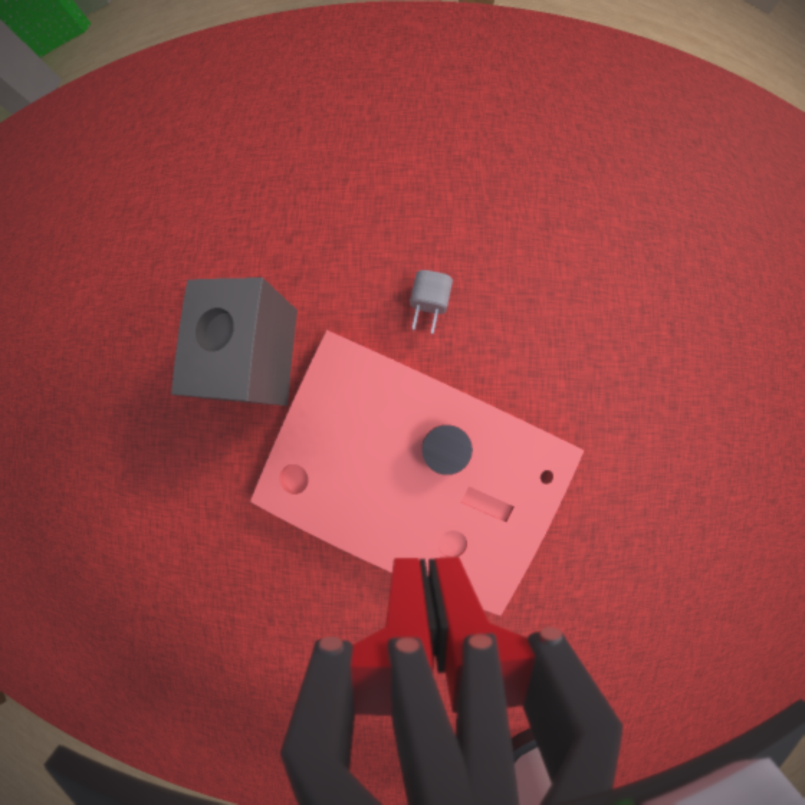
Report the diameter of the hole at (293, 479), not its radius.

2.0 cm

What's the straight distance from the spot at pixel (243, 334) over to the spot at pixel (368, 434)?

10.1 cm

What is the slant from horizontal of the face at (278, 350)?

90°

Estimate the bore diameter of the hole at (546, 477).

1.0 cm

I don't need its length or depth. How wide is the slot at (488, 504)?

1.2 cm

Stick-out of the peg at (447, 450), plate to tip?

1.5 cm

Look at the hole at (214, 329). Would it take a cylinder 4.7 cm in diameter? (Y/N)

N

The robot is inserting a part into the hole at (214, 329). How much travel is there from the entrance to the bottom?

1.3 cm

